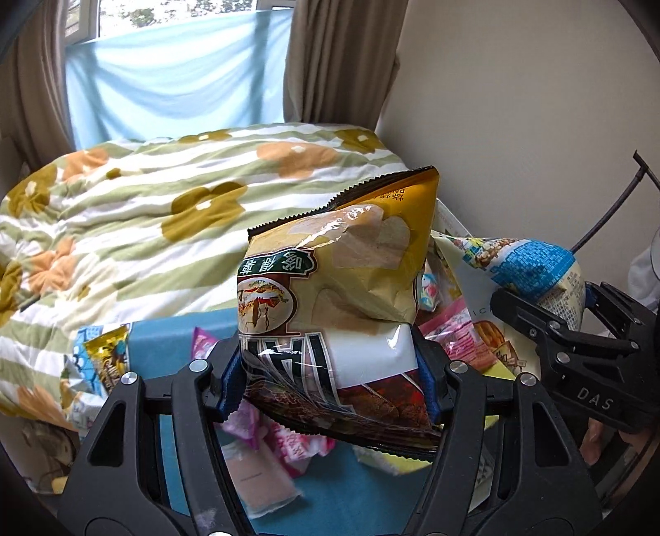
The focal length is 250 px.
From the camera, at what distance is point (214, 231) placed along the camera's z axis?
66.1 cm

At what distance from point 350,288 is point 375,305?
12mm

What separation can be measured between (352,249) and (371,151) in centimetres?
111.7

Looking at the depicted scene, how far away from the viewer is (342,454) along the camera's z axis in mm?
258

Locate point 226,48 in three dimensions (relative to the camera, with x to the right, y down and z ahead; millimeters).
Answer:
(-489, -965, 833)

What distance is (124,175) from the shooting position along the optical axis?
72.0cm

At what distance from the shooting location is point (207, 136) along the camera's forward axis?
39.69 inches

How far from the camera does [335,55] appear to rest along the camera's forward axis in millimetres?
911

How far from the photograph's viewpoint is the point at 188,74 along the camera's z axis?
84.8cm

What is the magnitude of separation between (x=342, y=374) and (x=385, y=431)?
34mm

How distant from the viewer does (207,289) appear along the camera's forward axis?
568mm

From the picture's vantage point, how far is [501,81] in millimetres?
574

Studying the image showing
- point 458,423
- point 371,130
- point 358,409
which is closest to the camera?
point 458,423

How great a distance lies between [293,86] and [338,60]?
0.264 meters

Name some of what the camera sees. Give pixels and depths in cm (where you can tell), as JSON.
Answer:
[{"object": "blue tabletop", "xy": [342, 490]}, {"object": "gold chip bag", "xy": [342, 288], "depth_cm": 8.9}]

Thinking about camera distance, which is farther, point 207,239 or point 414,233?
point 207,239

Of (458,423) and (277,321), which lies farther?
(277,321)

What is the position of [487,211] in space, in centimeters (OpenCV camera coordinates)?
(57.7, -15.4, 79.6)
